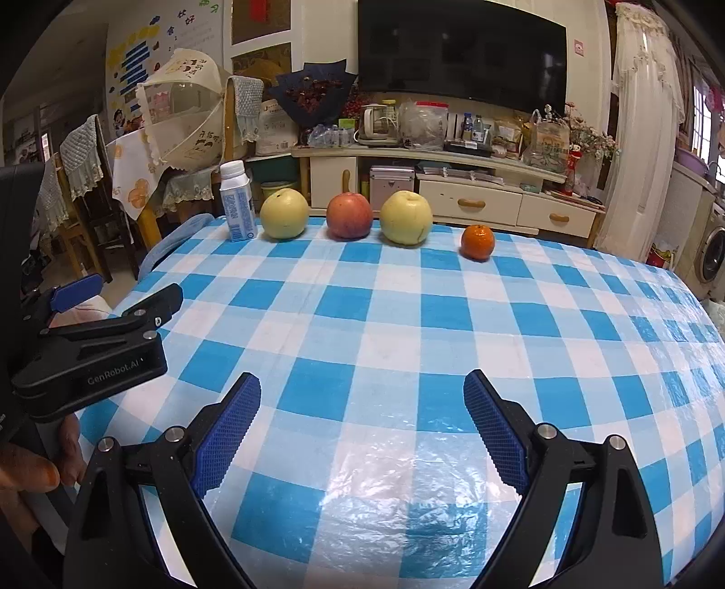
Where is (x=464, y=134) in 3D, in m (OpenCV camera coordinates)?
(0.554, -0.915, 1.283)

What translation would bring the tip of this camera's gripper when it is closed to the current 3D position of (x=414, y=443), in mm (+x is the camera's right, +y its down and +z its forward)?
(35, 69, 54)

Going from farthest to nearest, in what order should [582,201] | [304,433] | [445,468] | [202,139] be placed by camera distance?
[582,201] → [202,139] → [304,433] → [445,468]

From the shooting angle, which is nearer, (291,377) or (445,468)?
(445,468)

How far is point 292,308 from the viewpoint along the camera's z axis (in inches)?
11.92

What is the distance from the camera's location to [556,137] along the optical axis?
1020mm

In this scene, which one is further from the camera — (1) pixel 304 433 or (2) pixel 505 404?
(1) pixel 304 433

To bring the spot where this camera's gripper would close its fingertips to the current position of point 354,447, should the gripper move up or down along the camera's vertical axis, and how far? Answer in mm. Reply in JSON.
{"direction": "down", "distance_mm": 70}

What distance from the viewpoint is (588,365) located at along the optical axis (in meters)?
0.223

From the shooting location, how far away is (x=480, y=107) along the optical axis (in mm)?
1195

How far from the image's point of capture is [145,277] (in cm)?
36.1

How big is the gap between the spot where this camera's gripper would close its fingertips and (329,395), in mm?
102

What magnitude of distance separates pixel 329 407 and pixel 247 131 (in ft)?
4.843

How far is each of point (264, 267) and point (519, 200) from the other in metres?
1.358

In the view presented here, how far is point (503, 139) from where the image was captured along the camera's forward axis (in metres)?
1.218

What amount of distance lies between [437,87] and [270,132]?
37.96 inches

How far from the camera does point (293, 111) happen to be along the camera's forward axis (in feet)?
3.834

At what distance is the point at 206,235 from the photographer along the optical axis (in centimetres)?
47.1

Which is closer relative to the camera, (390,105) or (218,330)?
(218,330)

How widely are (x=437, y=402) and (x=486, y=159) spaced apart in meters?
1.351

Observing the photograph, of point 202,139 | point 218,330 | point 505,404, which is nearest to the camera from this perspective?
point 505,404

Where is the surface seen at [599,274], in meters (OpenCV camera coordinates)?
(0.415, -0.045, 0.364)

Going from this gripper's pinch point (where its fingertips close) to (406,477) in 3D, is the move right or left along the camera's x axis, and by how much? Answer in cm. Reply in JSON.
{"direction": "right", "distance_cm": 2.7}

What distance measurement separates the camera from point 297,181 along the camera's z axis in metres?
1.438

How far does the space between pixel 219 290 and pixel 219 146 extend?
1242 millimetres

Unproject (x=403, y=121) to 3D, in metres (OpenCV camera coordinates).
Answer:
(0.187, -0.853, 1.134)

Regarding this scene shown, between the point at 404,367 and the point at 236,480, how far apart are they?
169 millimetres
